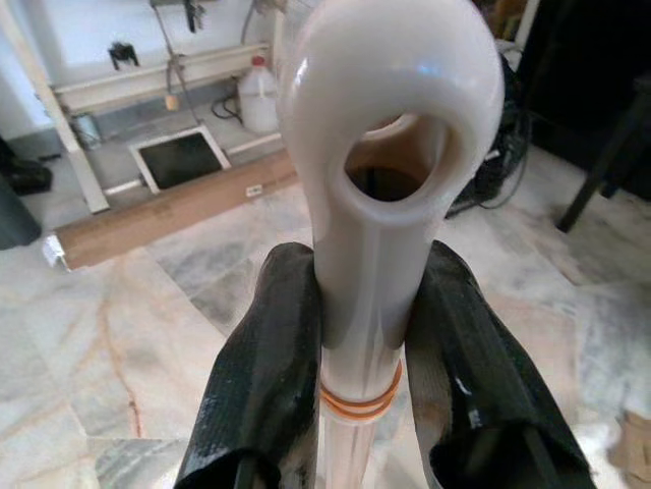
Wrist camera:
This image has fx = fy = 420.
<question>Looking at this photo, would you say the broom handle at (377, 182) is nearer to the camera than the surface at (171, 372)?
A. Yes
B. No</question>
<answer>A</answer>
<question>Need to know the nearer one: the surface at (104, 385) or the surface at (434, 152).
A. the surface at (104, 385)
B. the surface at (434, 152)</question>
<answer>B</answer>
<question>What's the depth to the surface at (438, 254)?
A. 2.0 cm
B. 8.6 cm
C. 4.1 cm</question>
<answer>B</answer>
